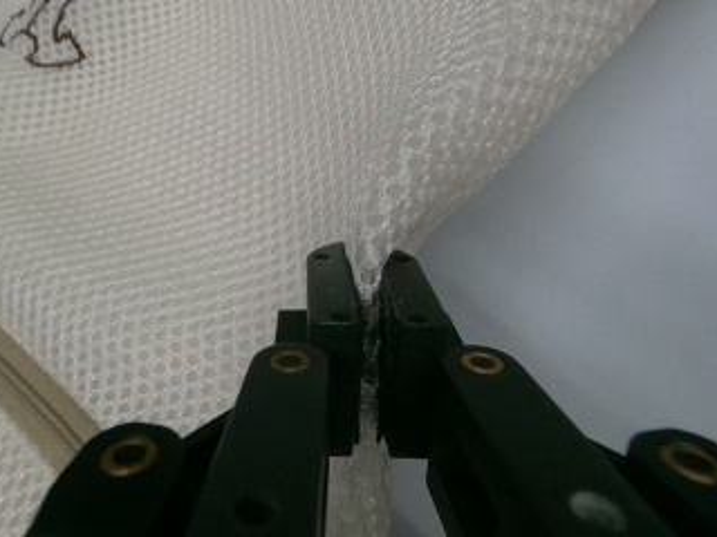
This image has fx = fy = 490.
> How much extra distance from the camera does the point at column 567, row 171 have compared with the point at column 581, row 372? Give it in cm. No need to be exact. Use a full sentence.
Subtracting the depth of the point at column 581, row 372 from that of the point at column 567, row 171 gives 2 cm.
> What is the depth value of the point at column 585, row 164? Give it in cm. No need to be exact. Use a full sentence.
The point at column 585, row 164 has a depth from the camera of 14 cm.
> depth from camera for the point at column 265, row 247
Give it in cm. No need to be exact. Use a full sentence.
The z-distance from the camera to the point at column 265, row 247 is 14 cm.
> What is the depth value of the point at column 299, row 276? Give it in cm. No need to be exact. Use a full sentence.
The point at column 299, row 276 is at a depth of 13 cm.
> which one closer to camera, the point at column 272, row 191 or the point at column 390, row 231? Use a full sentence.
From the camera's viewpoint, the closer of the point at column 272, row 191 and the point at column 390, row 231 is the point at column 390, row 231.
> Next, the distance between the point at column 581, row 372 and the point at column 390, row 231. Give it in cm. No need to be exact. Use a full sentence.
The real-world distance between the point at column 581, row 372 and the point at column 390, row 231 is approximately 6 cm.
